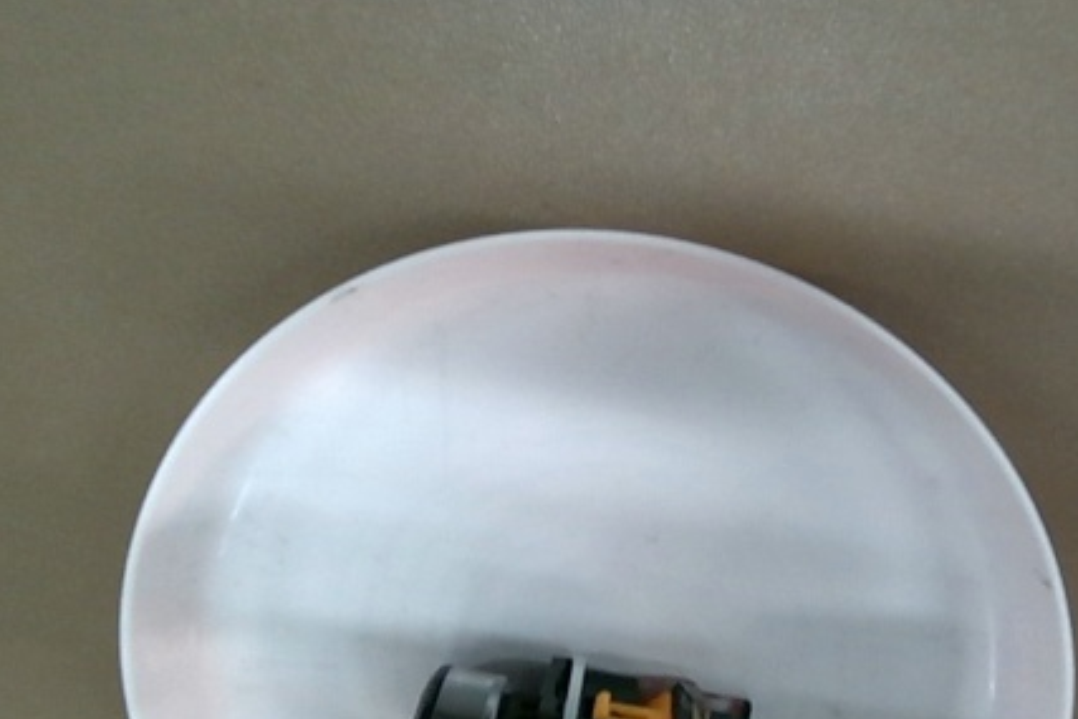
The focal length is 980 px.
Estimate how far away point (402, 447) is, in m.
0.20
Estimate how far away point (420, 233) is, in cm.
18.6
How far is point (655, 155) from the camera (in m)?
0.18
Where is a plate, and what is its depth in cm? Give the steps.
Pixel: (634, 450)
Edge pixels: (122, 630), (1066, 630)
Span in the image = 1066 - 122 = 944 px
Physical span ~ 17.9 cm
Depth = focal length * physical span / span in the image = 980 * 17.9 / 944 = 18.6 cm
